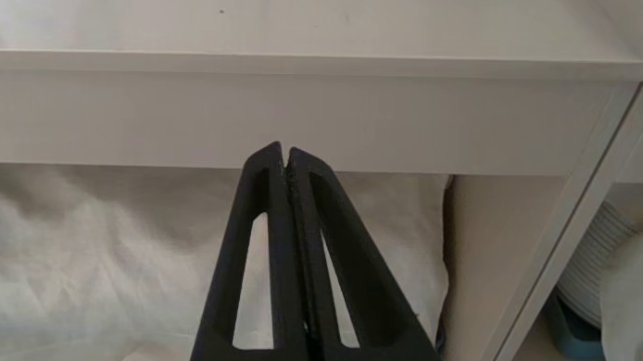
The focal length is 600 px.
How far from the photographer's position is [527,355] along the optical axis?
0.816 m

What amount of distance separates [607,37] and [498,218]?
0.775ft

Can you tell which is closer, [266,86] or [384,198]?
[266,86]

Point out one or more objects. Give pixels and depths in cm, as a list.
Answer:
- white cloth [56, 287]: 68.0 cm

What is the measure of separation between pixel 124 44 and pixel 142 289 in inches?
14.76

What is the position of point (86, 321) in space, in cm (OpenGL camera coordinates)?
(-28.8, -17.3, -70.6)

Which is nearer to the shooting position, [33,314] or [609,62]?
[609,62]

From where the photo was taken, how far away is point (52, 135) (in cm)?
42.2

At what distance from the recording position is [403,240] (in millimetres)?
711

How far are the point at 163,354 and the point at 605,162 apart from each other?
0.517 metres

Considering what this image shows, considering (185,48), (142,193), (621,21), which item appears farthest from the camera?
(142,193)

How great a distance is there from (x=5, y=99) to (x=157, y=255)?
0.988 feet

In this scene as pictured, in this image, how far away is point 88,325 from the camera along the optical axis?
71.0 cm

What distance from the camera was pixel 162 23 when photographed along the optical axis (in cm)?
40.8

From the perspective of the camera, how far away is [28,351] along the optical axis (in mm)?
710

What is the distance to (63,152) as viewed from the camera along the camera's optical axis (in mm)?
435

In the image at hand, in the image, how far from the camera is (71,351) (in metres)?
0.722

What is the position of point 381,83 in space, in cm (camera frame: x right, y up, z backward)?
(3.7, 6.3, -40.8)
